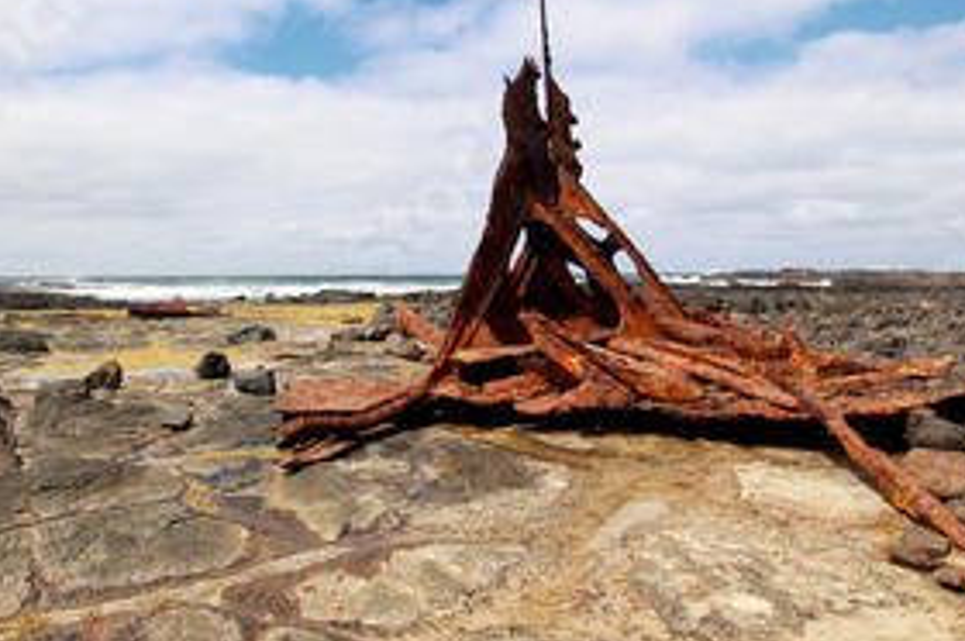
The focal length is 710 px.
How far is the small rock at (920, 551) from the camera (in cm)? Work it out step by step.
Edge pixels: (900, 535), (949, 554)
True span ≈ 25.5 cm
Span in pixels = √((949 − 900)² + (554 − 535)²) = 53 px
Distance from the camera = focal length × true span / span in pixels = 710 × 25.5 / 53 = 341.6 cm
